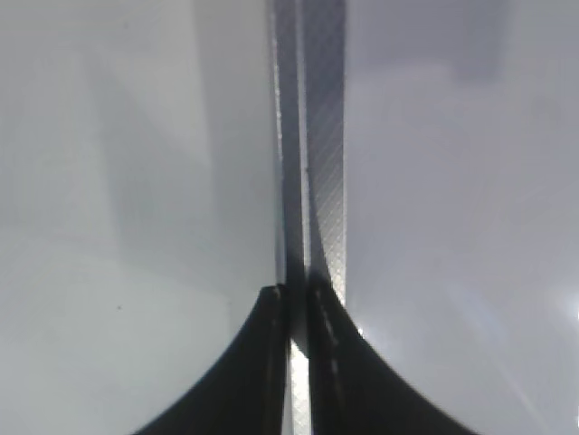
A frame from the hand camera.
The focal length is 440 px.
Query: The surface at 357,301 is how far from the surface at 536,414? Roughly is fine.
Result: Best guess: 8 centimeters.
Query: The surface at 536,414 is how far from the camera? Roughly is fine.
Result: Approximately 15 centimeters.
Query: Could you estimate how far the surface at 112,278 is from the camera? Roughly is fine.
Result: Its depth is about 14 centimeters.
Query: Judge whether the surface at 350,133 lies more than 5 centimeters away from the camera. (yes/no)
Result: yes
